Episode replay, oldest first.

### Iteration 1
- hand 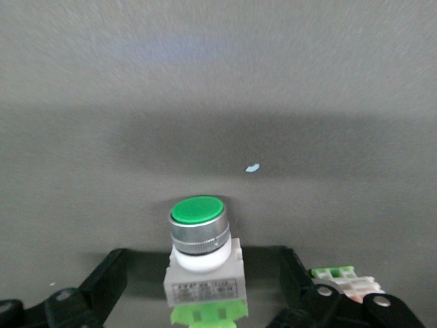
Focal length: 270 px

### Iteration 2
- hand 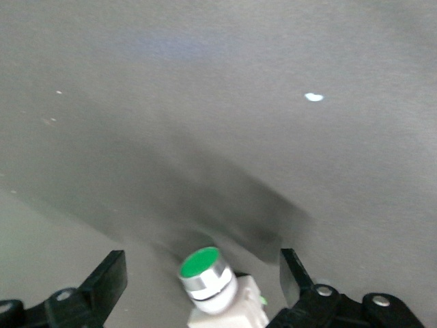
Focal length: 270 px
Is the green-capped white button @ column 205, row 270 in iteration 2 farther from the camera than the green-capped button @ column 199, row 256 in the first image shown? yep
